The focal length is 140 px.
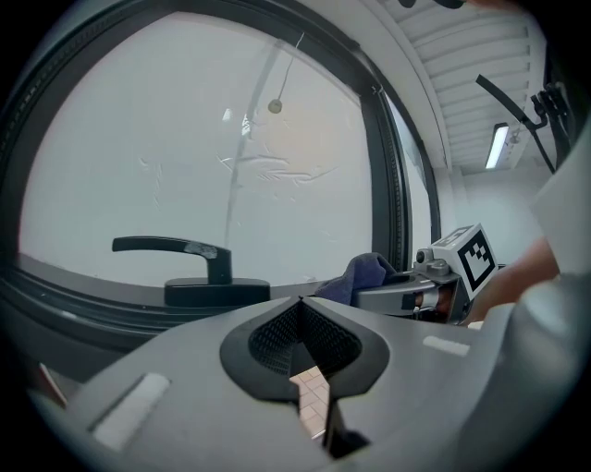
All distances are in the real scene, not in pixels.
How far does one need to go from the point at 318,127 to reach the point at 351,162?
0.434 feet

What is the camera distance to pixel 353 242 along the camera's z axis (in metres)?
0.336

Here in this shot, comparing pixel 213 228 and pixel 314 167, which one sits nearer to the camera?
pixel 213 228

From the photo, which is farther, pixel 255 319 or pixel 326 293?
pixel 326 293

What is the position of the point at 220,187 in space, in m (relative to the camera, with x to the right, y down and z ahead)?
(-0.104, -0.066, 0.175)

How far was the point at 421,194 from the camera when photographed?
1041 millimetres

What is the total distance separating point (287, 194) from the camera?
0.765 feet

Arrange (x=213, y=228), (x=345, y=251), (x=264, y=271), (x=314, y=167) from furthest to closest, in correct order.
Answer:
(x=345, y=251) → (x=314, y=167) → (x=264, y=271) → (x=213, y=228)

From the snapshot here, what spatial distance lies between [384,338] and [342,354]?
0.088 feet

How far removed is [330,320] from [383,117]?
625 mm

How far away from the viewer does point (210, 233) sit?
0.554ft

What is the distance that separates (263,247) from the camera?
0.689ft

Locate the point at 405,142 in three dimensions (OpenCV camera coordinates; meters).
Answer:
(1.188, -1.006, 1.089)

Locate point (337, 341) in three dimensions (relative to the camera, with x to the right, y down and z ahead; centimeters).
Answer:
(2.4, 6.1, 6.8)

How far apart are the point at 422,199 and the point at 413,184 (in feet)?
1.074

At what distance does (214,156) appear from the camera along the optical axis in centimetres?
16.7

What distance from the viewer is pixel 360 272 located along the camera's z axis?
165 mm

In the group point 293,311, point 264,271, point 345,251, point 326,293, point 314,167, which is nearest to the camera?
point 293,311

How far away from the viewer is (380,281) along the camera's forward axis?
16.6 cm

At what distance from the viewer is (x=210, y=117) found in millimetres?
156

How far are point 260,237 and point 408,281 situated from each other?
0.217 metres

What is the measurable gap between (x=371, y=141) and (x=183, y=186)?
1.803 ft

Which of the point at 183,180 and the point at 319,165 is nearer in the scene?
the point at 183,180
